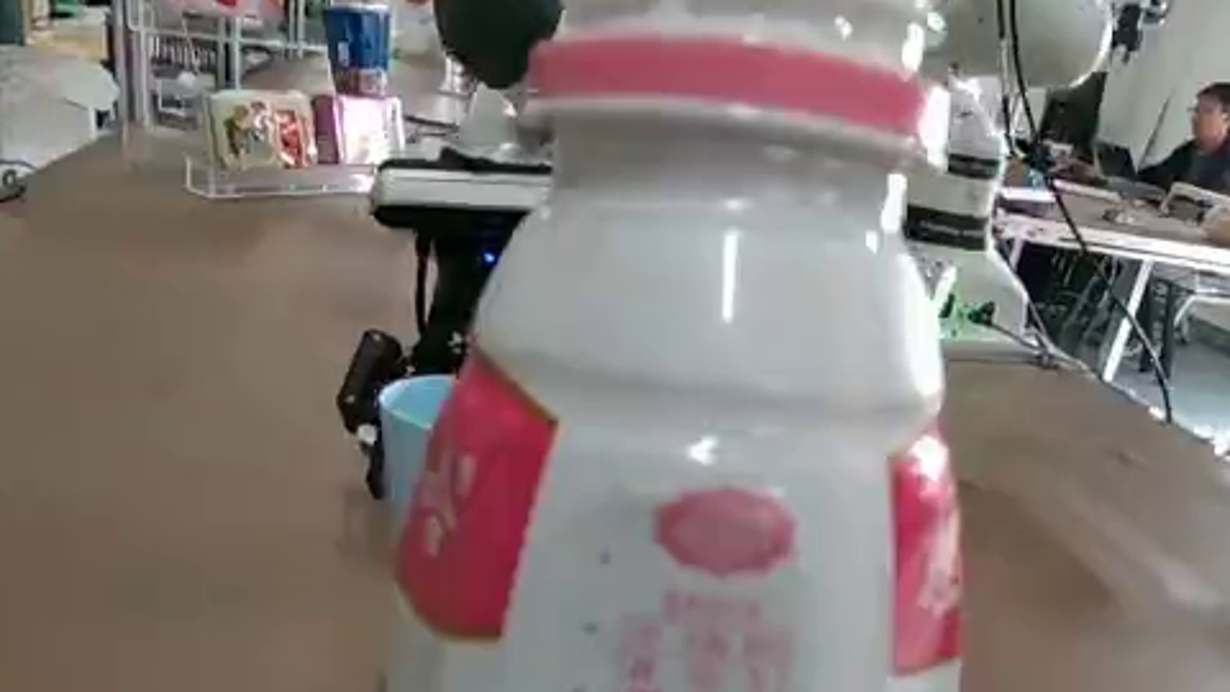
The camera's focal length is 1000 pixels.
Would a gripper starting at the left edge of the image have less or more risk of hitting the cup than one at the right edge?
more
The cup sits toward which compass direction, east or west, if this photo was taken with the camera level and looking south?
east
